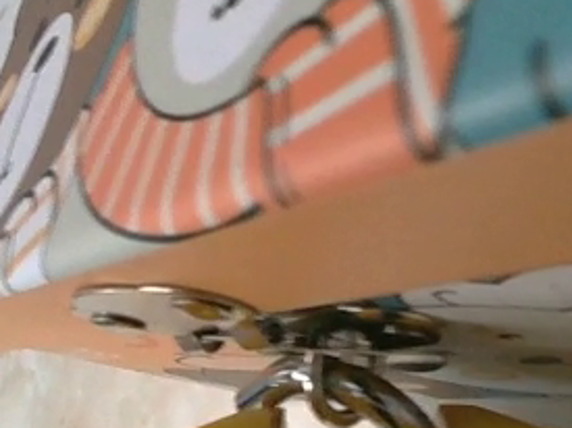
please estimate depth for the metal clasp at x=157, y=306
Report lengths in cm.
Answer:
In camera coordinates, the metal clasp at x=157, y=306 has a depth of 6.9 centimetres.
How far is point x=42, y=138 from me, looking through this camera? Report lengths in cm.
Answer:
From the viewpoint of this photo, point x=42, y=138 is 8.3 centimetres away.
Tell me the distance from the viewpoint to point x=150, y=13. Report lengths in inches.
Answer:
Measured from the camera, point x=150, y=13 is 2.6 inches away.
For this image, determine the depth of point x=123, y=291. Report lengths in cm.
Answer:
Seen from the camera, point x=123, y=291 lies at a depth of 6.6 centimetres.
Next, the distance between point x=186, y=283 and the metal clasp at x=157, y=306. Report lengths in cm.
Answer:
Straight-line distance, point x=186, y=283 to the metal clasp at x=157, y=306: 0.8 centimetres.
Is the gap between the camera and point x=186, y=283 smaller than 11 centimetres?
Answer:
Yep.
